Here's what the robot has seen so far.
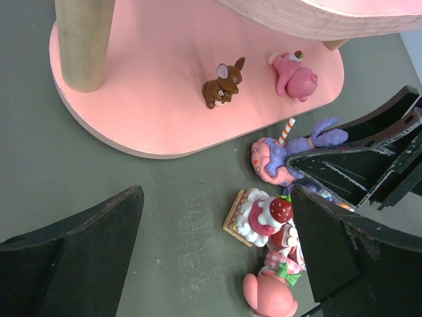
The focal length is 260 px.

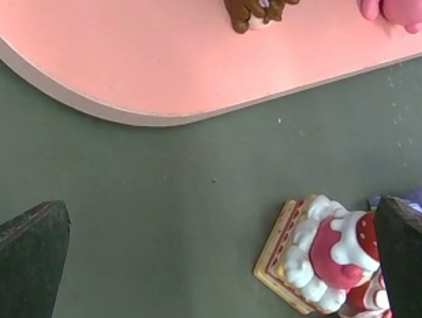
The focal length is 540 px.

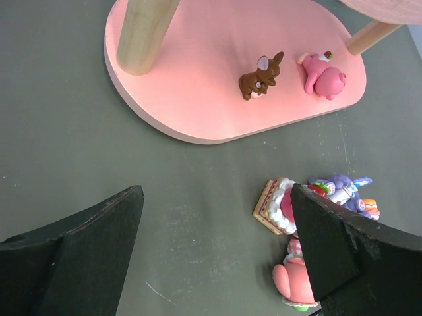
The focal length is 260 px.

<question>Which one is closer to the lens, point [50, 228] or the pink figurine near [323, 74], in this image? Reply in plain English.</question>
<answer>Of the two, point [50, 228] and the pink figurine near [323, 74], the one nearest the camera is point [50, 228].</answer>
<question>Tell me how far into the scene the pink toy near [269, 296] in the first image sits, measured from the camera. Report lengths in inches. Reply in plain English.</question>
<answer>The distance between the camera and the pink toy near [269, 296] in the first image comes out to 8.9 in.</answer>
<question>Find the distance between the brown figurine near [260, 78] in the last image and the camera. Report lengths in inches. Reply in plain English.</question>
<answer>Seen from the camera, the brown figurine near [260, 78] in the last image lies at a depth of 9.8 in.</answer>
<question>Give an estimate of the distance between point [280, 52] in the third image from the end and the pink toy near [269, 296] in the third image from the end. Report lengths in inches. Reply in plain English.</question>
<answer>The distance of point [280, 52] in the third image from the end from the pink toy near [269, 296] in the third image from the end is about 11.2 in.</answer>
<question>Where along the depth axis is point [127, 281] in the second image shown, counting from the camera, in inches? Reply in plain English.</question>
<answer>Along the camera's viewing axis, point [127, 281] in the second image shown is 9.3 in out.</answer>
